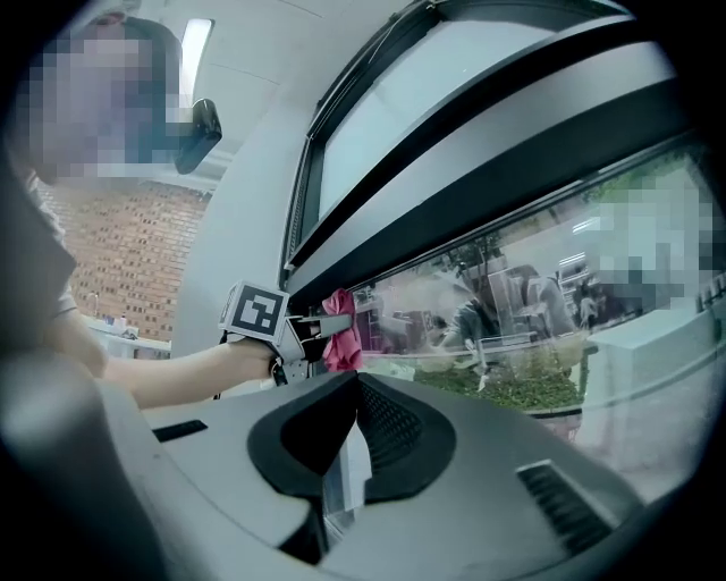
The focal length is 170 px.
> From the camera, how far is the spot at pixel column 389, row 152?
0.166 m.
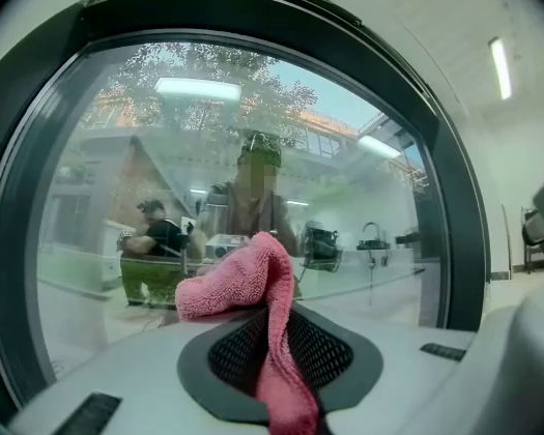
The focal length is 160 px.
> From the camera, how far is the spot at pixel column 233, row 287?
0.090 m.
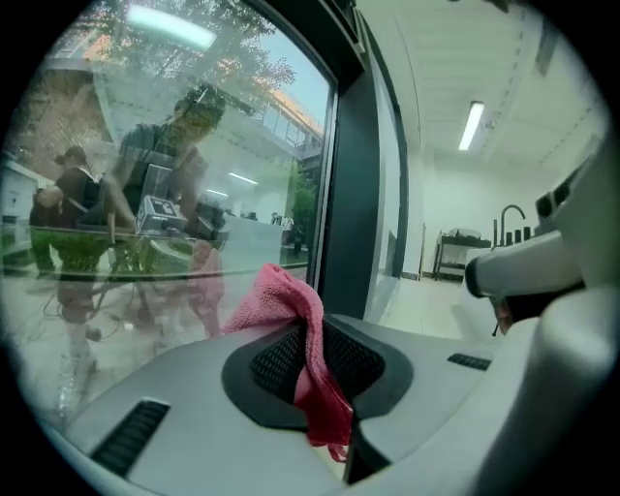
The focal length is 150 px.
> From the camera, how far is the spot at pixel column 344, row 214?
0.256 m.
